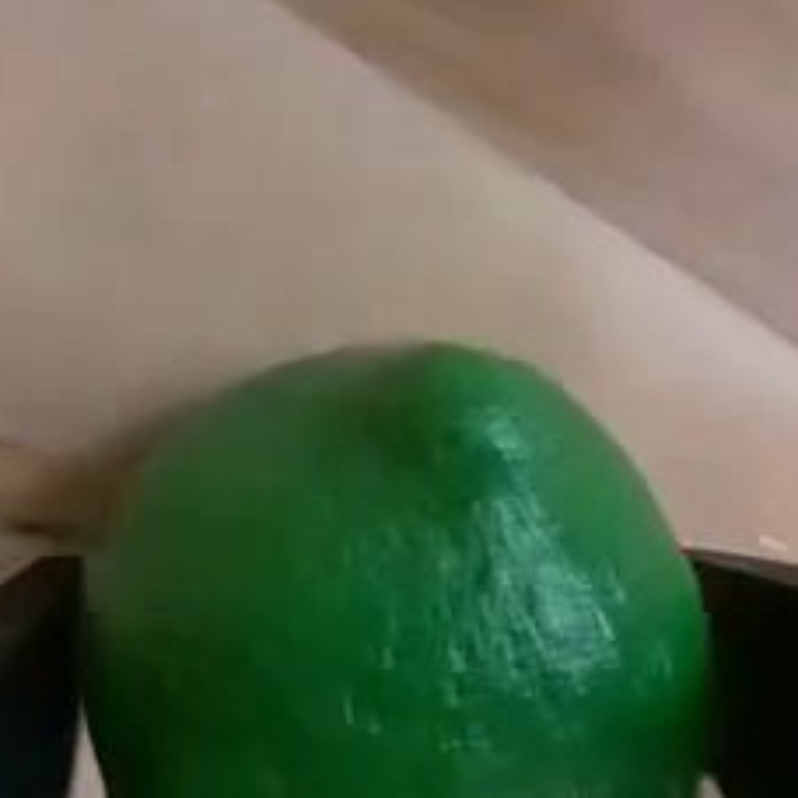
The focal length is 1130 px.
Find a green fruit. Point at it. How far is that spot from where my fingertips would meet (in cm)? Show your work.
Where the fingertips would meet: at (388, 594), depth: about 10.9 cm
Green fruit: at (400, 628), depth: about 7.8 cm
Ahead = object depth - fingertip depth = 7.8 - 10.9 = -3.1 cm
Right of the fingertips: about -0.2 cm
Down from the fingertips: about -0.3 cm
Distance = sqrt(ahead^2 + right^2 + down^2) = sqrt((-3.1)^2 + (-0.2)^2 + (-0.3)^2) = 3.1 cm
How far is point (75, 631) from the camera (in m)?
0.097
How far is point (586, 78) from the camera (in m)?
0.092
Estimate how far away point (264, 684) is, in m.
0.079
